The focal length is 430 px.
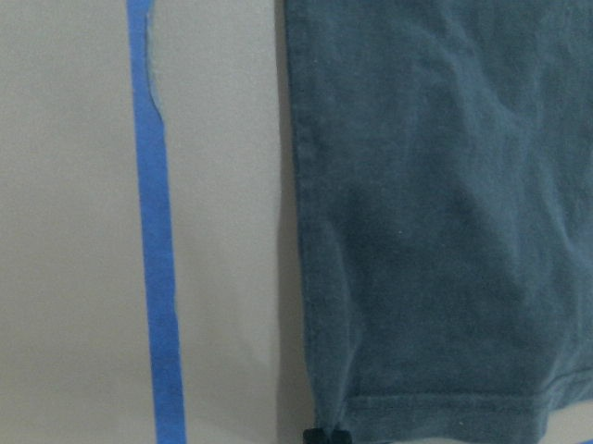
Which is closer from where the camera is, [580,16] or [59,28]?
[59,28]

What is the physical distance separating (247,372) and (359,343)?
0.043 metres

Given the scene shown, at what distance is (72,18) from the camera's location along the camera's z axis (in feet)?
0.465

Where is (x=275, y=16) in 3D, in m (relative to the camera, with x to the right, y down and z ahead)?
(-0.008, -0.079, 0.162)

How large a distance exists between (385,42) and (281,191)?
0.245 feet

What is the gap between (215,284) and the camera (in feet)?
0.512

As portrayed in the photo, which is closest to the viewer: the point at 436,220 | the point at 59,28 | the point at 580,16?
the point at 59,28

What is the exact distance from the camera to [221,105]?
156 mm

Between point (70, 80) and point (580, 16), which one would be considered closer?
point (70, 80)

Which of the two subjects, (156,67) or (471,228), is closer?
(156,67)

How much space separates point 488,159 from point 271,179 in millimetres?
94

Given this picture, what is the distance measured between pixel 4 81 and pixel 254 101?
8.1cm

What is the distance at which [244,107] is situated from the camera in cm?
15.9

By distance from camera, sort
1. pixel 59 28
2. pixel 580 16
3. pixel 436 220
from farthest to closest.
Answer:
pixel 580 16, pixel 436 220, pixel 59 28

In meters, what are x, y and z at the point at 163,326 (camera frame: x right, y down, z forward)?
(-0.047, 0.036, 0.151)

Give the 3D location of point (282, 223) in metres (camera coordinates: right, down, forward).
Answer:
(-0.006, 0.000, 0.163)

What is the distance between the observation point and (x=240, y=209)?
15.8cm

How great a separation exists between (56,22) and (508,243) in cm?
18.7

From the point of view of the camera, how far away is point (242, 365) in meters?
0.159

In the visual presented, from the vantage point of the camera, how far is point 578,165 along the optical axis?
0.207 metres

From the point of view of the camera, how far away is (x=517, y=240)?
7.23 inches

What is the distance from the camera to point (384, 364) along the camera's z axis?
16.6 centimetres

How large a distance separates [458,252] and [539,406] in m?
0.075
